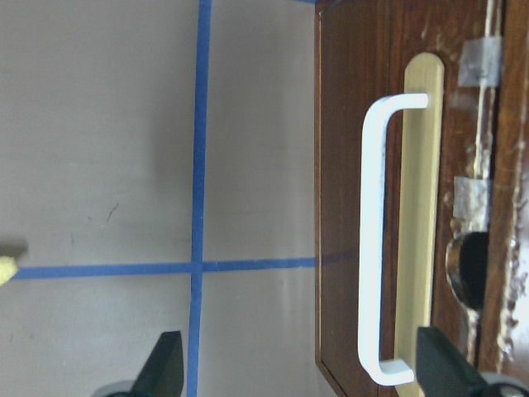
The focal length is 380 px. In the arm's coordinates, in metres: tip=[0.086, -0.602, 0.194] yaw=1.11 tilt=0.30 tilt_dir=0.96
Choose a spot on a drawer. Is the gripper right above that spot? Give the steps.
Drawer: pixel (339, 208)
Going straight down, the gripper lands at: (219, 234)
Offset right in the picture: about 0.094 m
Offset up in the picture: about 0.024 m
Picture right, in the arm's axes = (cos(yaw), sin(yaw)) = (cos(1.11), sin(1.11)) = (0.445, 0.896)
Picture up, in the arm's axes = (-sin(yaw), cos(yaw)) = (-0.896, 0.445)
Move = offset right * picture right + offset up * picture up = 0.094 * (0.445, 0.896) + 0.024 * (-0.896, 0.445) = (0.020, 0.095) m
Goal = tip + move = (0.086, -0.602) + (0.020, 0.095) = (0.106, -0.507) m
Distance to move = sqrt(0.020^2 + 0.095^2) = 0.097 m
Lined up (within 0.02 m)? 0.097 >= 0.02, so no
